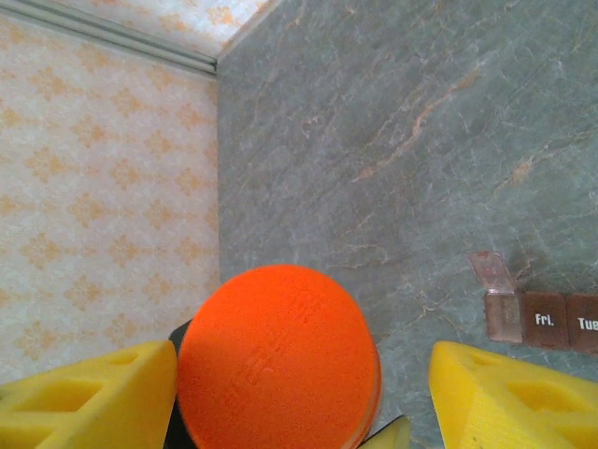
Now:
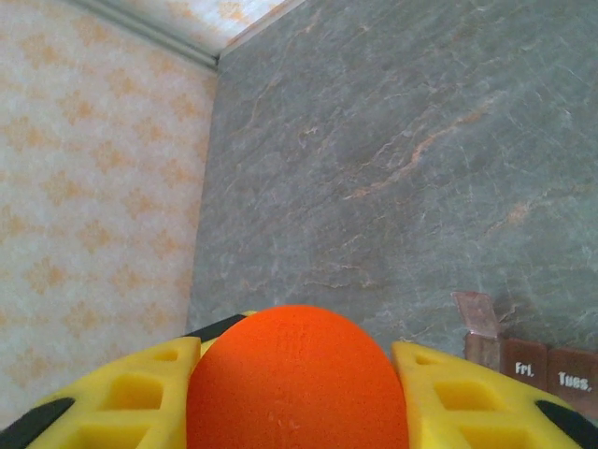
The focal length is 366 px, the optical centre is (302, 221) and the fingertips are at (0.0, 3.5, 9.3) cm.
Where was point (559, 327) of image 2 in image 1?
[575, 275]
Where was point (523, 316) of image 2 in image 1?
[539, 269]
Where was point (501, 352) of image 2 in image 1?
[520, 306]
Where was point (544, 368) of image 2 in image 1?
[563, 316]
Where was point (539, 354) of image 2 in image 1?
[557, 304]
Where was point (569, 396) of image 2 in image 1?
[590, 340]
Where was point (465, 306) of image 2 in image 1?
[480, 267]
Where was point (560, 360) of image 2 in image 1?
[578, 306]
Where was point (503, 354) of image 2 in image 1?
[522, 308]
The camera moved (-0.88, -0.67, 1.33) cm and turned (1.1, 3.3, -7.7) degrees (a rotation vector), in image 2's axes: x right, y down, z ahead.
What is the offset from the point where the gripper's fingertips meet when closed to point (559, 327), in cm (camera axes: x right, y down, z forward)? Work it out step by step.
In image 1: (575, 275)
Lens distortion: small
Corrected for the turn = (575, 275) rotated by (-1.1, -3.3, 7.7) degrees = (535, 313)
Disparity in x = 535 - 559 = -24 px
Pixels from centre = 535 - 302 = 233 px
Depth = (focal length × move right - pixels from centre × move ahead) / disparity = (366 × (-0.88) - 233 × 1.33) / (-24) = (-322.08 - 309.89) / (-24) = -631.97 / (-24) = 26.3 cm
Right of the camera ≈ 18.7 cm
Down from the camera ≈ 7.7 cm
From the fingertips = (right, down, depth) - fingertips = (18.7, 7.7, 26.3) - (0.0, 3.5, 9.3) = (18.7, 4.2, 17.0) cm
If I closed now, would that point be between the fingertips? no
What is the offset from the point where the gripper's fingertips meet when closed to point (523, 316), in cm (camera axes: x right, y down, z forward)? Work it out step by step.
In image 1: (539, 269)
Lens distortion: small
Corrected for the turn = (539, 269) rotated by (-1.1, -3.3, 7.7) degrees = (502, 303)
Disparity in x = 502 - 523 = -21 px
Pixels from centre = 502 - 302 = 200 px
Depth = (focal length × move right - pixels from centre × move ahead) / disparity = (366 × (-0.88) - 200 × 1.33) / (-21) = (-322.08 - 266) / (-21) = -588.08 / (-21) = 28.0 cm
Right of the camera ≈ 17.1 cm
Down from the camera ≈ 7.4 cm
From the fingertips = (right, down, depth) - fingertips = (17.1, 7.4, 28.0) - (0.0, 3.5, 9.3) = (17.1, 3.9, 18.7) cm
If I closed now, would that point be between the fingertips? no
